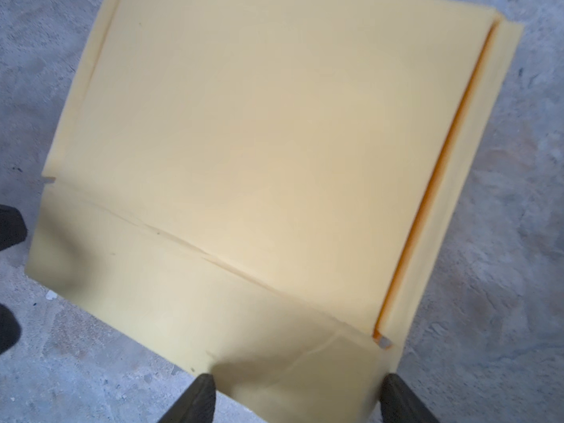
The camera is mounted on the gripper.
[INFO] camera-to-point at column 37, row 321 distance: 170 mm
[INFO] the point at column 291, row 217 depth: 92 mm
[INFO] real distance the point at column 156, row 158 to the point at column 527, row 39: 166 mm
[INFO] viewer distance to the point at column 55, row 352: 163 mm
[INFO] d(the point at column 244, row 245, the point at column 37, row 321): 168 mm
